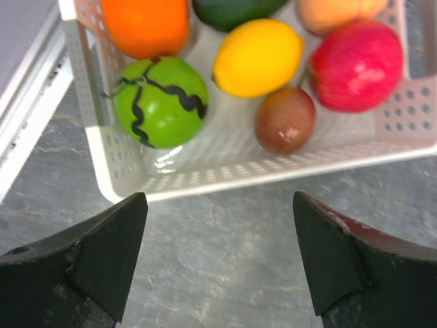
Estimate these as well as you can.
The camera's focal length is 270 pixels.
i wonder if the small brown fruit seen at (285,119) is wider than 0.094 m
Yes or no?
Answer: No
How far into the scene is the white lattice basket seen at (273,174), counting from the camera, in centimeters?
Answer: 21.8 cm
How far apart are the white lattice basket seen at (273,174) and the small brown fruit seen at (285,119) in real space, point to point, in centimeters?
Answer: 5.6 cm
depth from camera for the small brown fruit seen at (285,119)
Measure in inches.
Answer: 9.5 in
